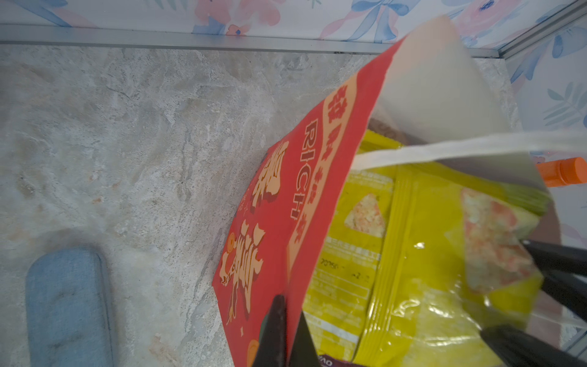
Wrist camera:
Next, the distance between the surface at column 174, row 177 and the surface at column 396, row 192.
28.8 cm.
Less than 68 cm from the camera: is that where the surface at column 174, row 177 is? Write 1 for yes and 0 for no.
1
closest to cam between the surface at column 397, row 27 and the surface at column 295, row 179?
The surface at column 295, row 179.
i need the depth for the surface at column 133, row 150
28.2 cm.
